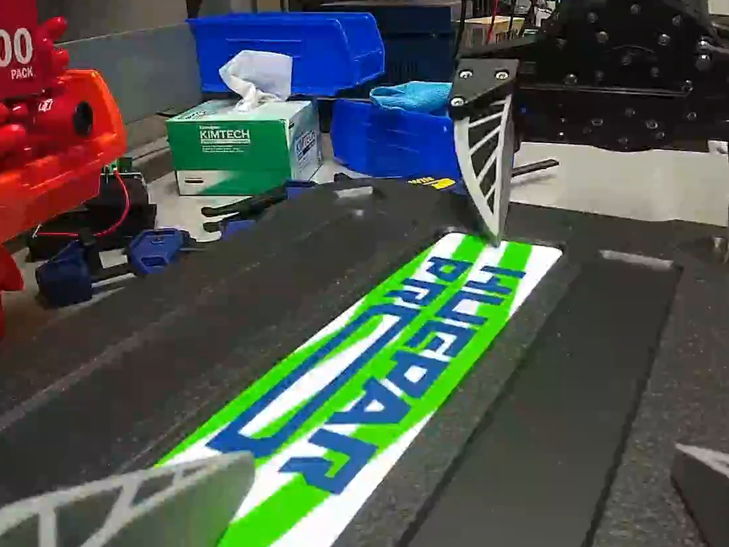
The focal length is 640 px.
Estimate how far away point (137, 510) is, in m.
0.081
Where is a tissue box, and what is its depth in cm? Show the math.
Position in the image: (228, 150)
Edges: (170, 147), (319, 147)
Size in the image = 319 - 170 = 149 px
Real size ≈ 14.4 cm
Distance from the camera = focal length · real size / size in the image = 640 · 14.4 / 149 = 61.9 cm
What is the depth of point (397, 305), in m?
0.183
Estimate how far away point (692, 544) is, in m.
0.104
